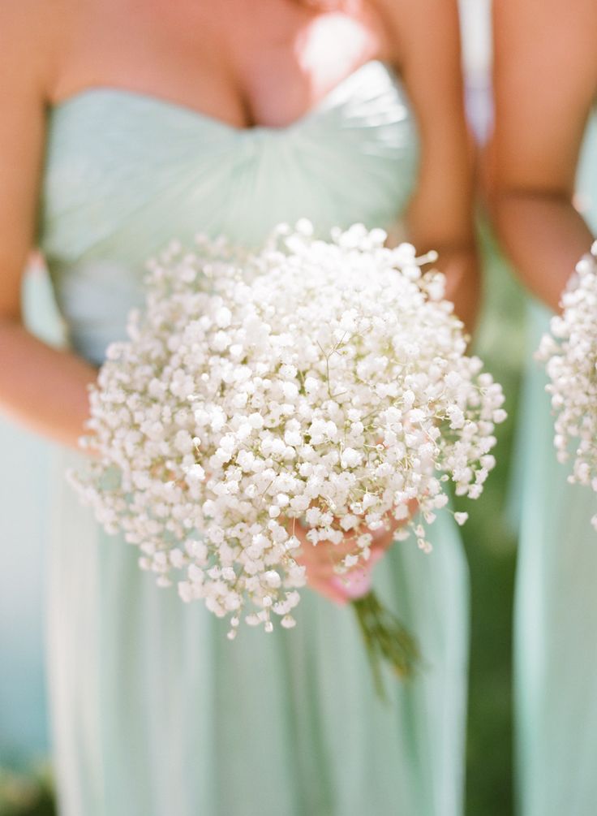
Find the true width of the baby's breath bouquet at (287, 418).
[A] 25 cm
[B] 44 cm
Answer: A
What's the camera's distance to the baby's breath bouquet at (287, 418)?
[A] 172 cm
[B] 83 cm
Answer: B
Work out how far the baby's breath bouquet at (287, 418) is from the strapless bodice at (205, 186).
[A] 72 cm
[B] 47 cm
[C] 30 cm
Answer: C
